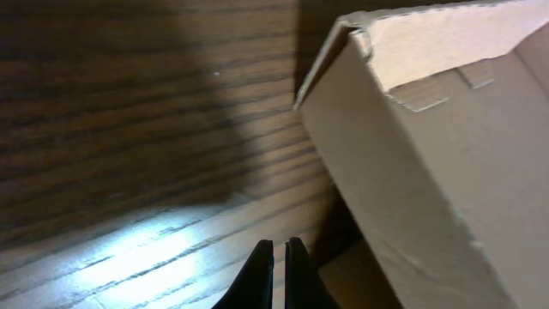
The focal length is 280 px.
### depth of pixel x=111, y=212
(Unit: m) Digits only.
0.080

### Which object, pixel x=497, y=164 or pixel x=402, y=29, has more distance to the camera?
pixel x=497, y=164

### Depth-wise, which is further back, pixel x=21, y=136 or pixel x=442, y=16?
pixel x=442, y=16

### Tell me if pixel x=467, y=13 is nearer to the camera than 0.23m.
yes

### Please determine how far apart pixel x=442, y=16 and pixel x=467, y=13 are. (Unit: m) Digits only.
0.018

